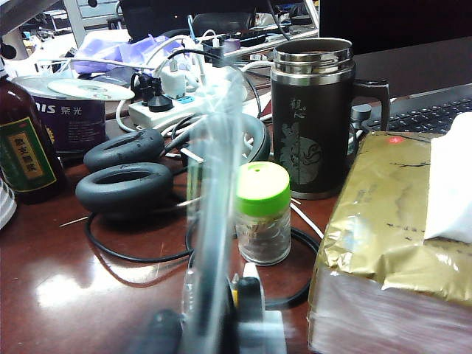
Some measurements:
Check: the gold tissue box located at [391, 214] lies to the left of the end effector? no
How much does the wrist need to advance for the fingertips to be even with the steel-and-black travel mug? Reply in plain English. Estimated 23.8cm.
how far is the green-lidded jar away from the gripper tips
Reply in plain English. Estimated at 16.1cm.
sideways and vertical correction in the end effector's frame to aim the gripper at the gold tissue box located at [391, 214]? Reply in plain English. Move the gripper 9.4cm to the right and 3.9cm down.
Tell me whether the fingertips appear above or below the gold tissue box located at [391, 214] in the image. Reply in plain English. The fingertips appear below the gold tissue box located at [391, 214] in the image.
